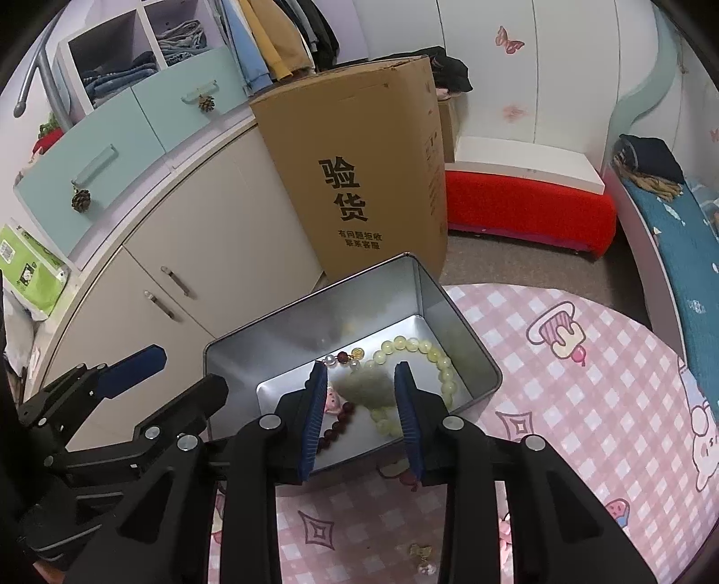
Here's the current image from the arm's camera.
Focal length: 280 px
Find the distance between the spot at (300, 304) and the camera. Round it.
Roughly 16 centimetres from the viewpoint.

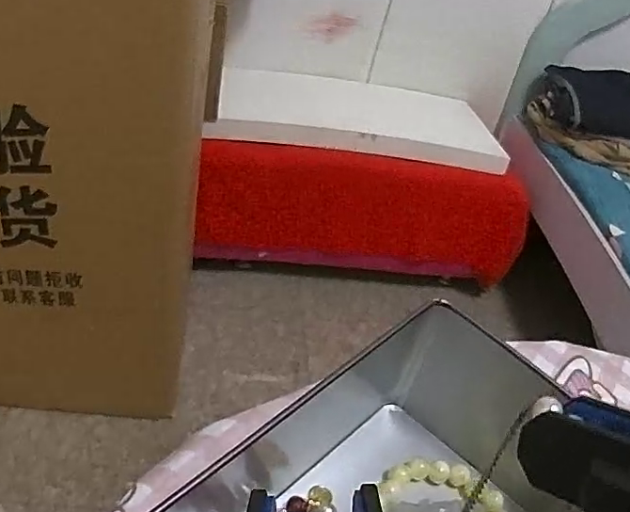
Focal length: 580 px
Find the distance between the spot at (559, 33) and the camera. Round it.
Roughly 133 centimetres from the viewpoint.

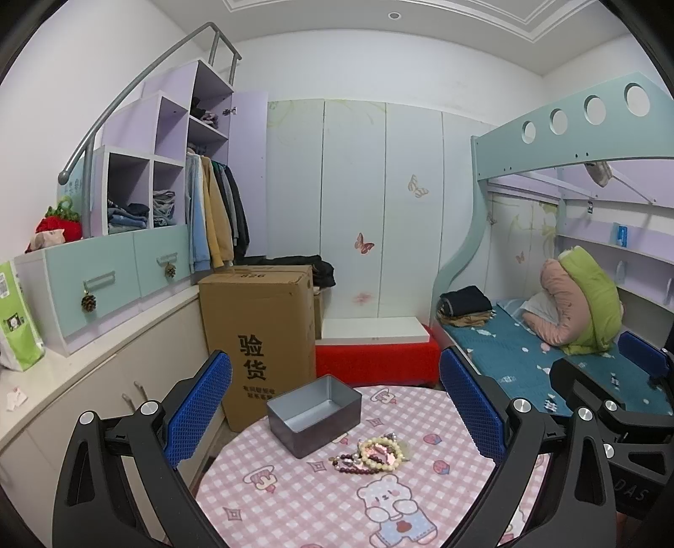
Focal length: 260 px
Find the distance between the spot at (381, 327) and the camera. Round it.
Roughly 159 centimetres from the viewpoint.

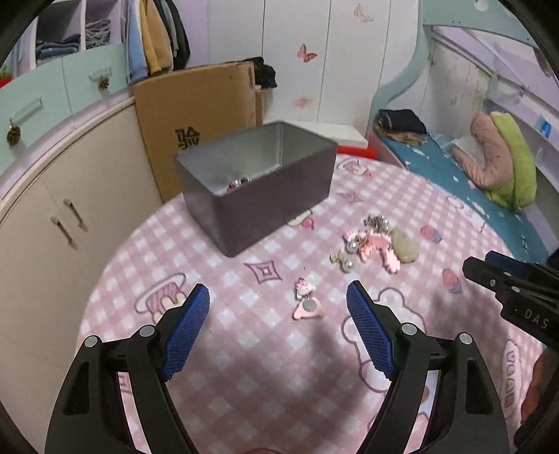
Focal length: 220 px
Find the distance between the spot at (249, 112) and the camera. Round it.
Roughly 75 centimetres from the viewpoint.

